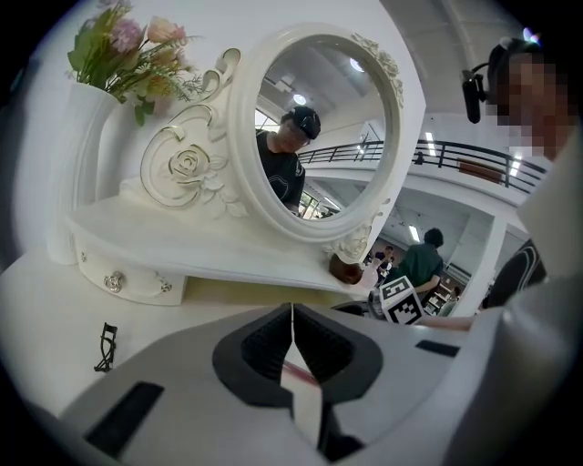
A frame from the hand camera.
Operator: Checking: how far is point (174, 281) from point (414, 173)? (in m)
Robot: 3.145 metres
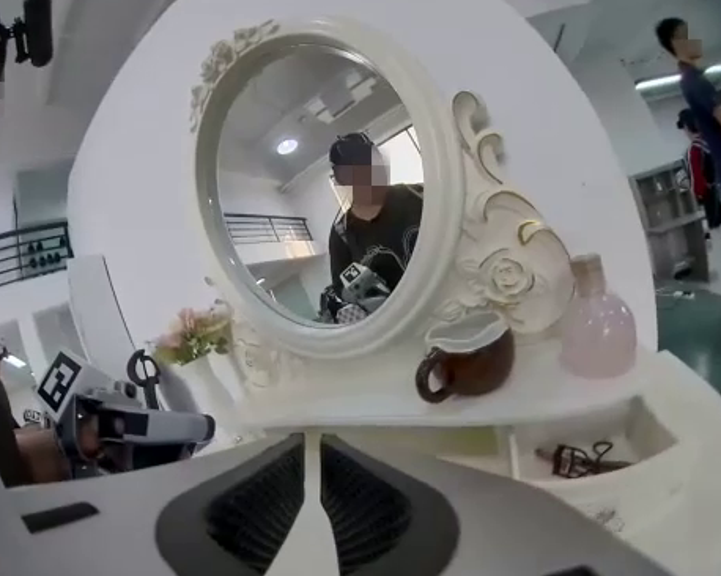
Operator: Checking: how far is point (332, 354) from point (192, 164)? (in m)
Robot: 0.540 metres
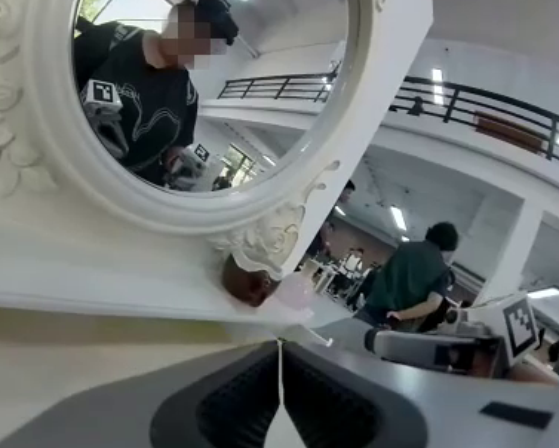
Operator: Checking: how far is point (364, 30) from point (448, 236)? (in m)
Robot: 1.337 metres
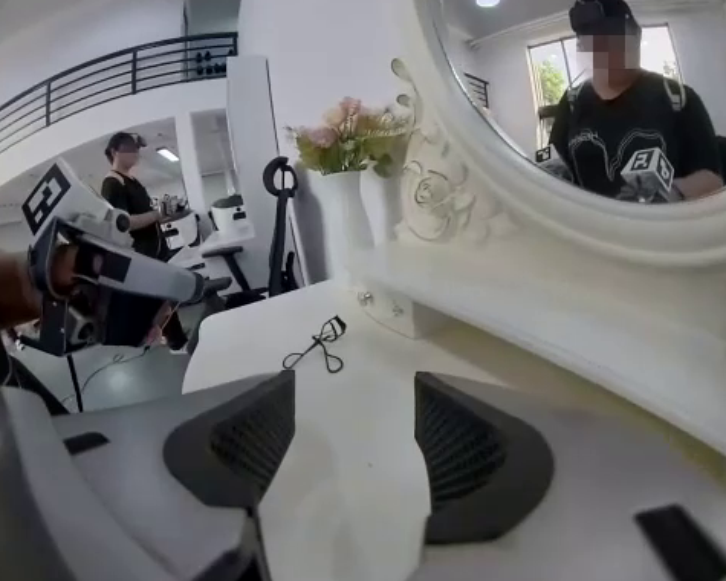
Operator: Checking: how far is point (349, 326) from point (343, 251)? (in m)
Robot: 0.155 metres
